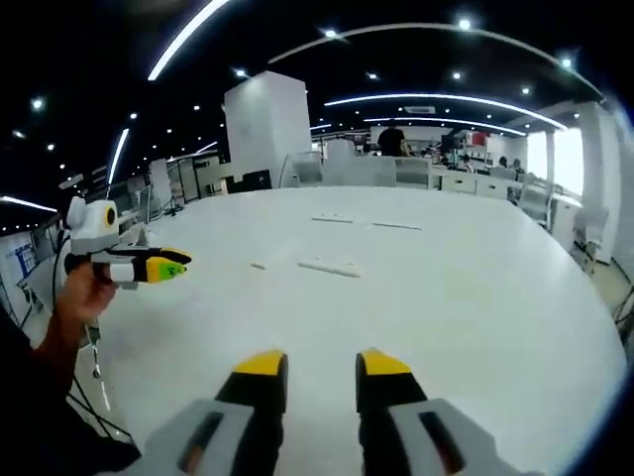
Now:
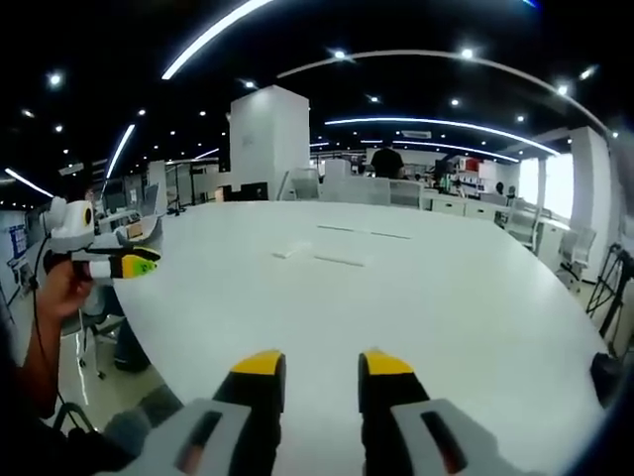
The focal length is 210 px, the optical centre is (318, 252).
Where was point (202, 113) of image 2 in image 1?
[196, 107]
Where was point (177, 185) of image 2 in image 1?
[181, 181]
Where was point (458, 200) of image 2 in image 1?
[468, 176]
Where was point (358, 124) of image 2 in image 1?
[358, 103]
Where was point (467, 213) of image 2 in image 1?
[478, 190]
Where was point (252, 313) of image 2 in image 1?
[215, 353]
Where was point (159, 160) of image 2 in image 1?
[160, 158]
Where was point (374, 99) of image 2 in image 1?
[373, 76]
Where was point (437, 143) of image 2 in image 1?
[441, 118]
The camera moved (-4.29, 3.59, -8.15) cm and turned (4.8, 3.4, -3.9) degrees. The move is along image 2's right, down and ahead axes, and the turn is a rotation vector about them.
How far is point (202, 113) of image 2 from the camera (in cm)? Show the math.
Match in image 1: (196, 107)
Lens distortion: too large to triangulate
Estimated depth ≈ 309.4 cm
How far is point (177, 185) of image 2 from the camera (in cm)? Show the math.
Match in image 1: (181, 181)
Lens distortion: too large to triangulate
Estimated depth ≈ 510.4 cm
